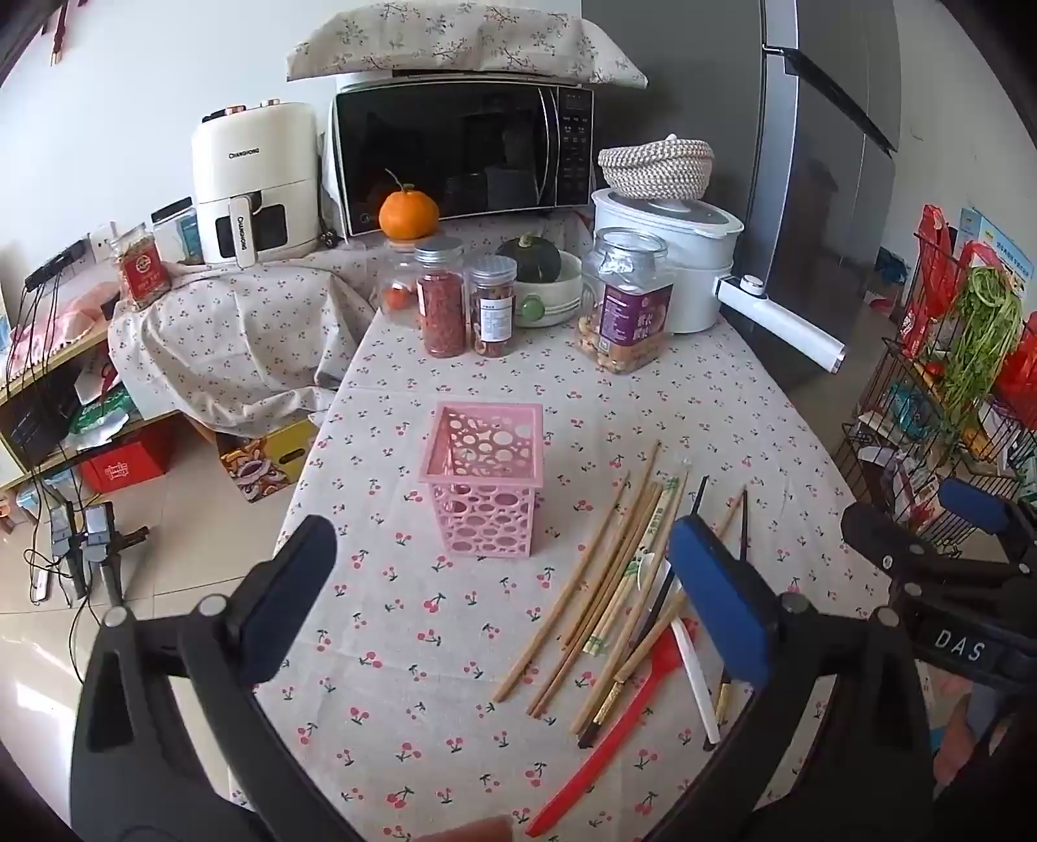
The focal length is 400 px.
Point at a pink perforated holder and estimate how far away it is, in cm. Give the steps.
Location: (484, 451)
Edges: (480, 403), (480, 555)
Size in pixels = 555 − 403 = 152 px
Physical size ≈ 11.8 cm
Depth = focal length × physical size ÷ size in pixels = 400 × 11.8 ÷ 152 = 31.1 cm
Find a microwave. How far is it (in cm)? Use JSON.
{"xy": [480, 141], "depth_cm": 54.8}
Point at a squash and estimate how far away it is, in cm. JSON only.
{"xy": [538, 258], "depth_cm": 52.8}
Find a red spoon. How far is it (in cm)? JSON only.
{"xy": [664, 656], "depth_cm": 22.2}
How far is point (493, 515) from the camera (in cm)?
26.3
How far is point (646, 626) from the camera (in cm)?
24.0
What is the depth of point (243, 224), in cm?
46.5
